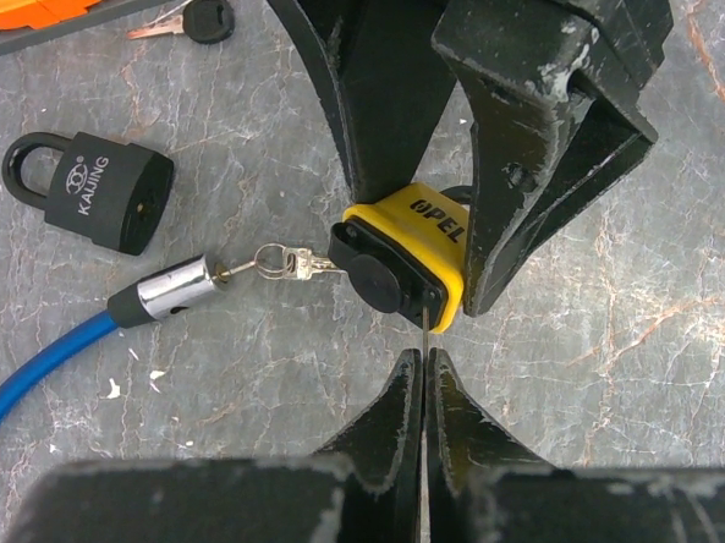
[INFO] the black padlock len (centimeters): 9.1
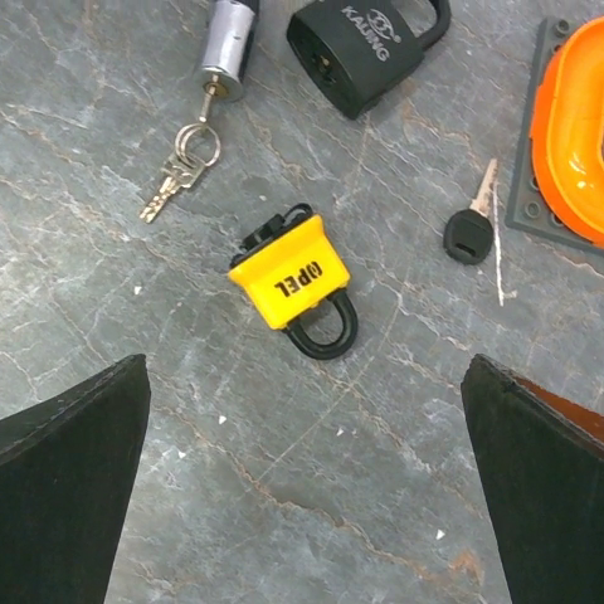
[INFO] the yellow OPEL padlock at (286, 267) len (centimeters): 6.9
